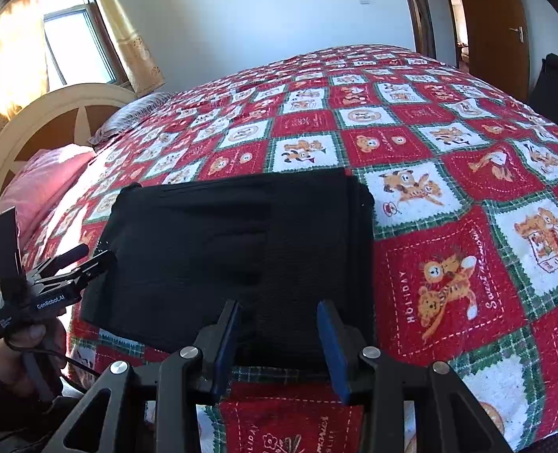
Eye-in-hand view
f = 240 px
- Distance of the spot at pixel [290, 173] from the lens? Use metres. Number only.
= 0.185
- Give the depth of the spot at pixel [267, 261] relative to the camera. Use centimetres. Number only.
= 15.1
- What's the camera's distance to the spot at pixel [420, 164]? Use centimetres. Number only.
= 20.6
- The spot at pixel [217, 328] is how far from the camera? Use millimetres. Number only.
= 87
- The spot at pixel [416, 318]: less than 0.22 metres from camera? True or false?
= true
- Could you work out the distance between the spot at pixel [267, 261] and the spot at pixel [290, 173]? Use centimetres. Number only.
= 7.4
